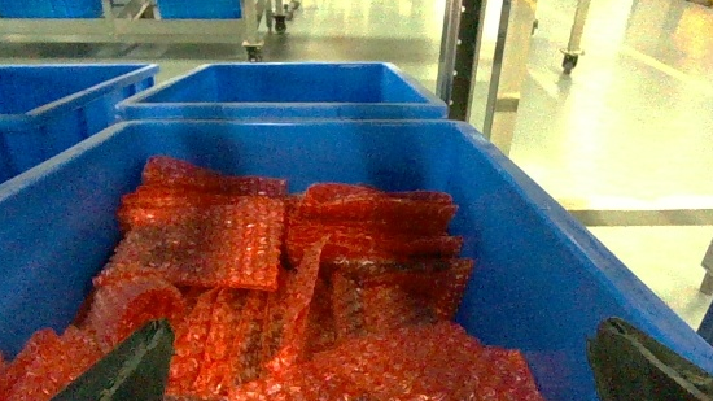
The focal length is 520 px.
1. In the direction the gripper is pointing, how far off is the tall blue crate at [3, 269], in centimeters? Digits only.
17.6
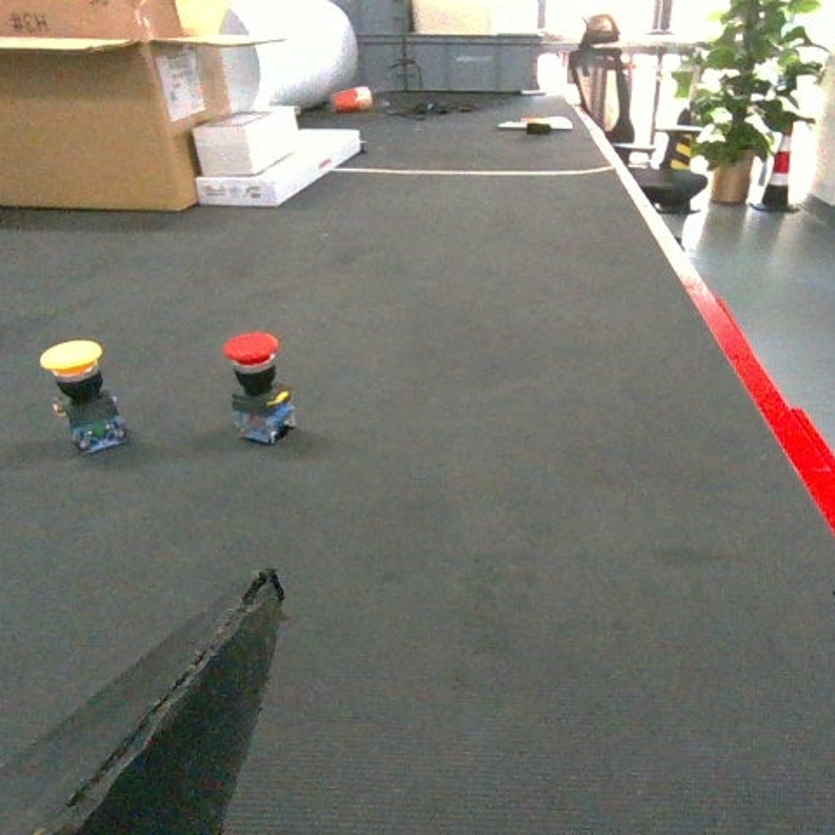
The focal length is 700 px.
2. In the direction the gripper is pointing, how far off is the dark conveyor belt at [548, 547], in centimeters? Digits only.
27.1
